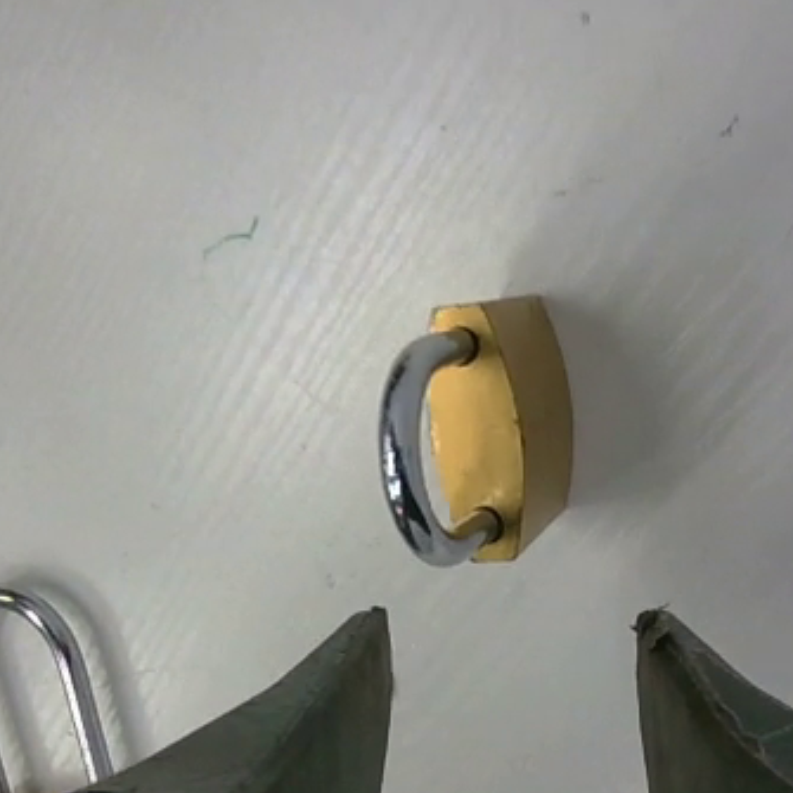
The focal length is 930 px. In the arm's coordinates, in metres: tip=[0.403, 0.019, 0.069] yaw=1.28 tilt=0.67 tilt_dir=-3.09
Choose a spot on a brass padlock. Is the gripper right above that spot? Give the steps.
Brass padlock: pixel (491, 368)
Going straight down, the gripper lands at: (588, 528)
Gap right in the picture ≈ -0.011 m
Gap up in the picture ≈ 0.039 m
Picture right, in the arm's axes = (cos(yaw), sin(yaw)) = (cos(1.28), sin(1.28)) = (0.287, 0.958)
Picture up, in the arm's axes = (-sin(yaw), cos(yaw)) = (-0.958, 0.287)
Move = gap right × picture right + gap up × picture up = -0.011 × (0.287, 0.958) + 0.039 × (-0.958, 0.287) = (-0.041, 0.001) m
Goal = tip + move = (0.403, 0.019) + (-0.041, 0.001) = (0.362, 0.020) m
Length of the move = √((-0.041)² + 0.001²) = 0.041 m
Lined up (within 0.02 m)? 0.041 ≥ 0.02, so no
